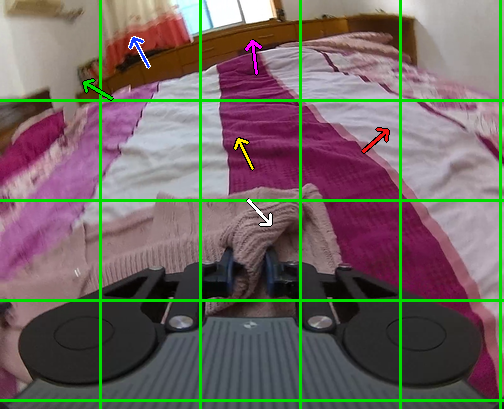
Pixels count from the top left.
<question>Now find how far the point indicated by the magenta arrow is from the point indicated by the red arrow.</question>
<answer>Approximately 2.14 metres</answer>
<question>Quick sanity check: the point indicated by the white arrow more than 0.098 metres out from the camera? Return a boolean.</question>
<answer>True</answer>
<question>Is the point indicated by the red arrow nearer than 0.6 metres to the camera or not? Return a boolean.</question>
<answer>True</answer>
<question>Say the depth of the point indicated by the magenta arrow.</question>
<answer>Approximately 1.91 metres</answer>
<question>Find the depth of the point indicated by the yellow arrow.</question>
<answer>Approximately 0.40 metres</answer>
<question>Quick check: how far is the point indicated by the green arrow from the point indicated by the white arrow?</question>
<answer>Approximately 2.87 metres</answer>
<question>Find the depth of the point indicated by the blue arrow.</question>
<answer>Approximately 1.75 metres</answer>
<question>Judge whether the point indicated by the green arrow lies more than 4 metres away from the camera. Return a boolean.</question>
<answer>False</answer>
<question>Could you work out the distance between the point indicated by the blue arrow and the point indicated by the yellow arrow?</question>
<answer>Approximately 2.34 metres</answer>
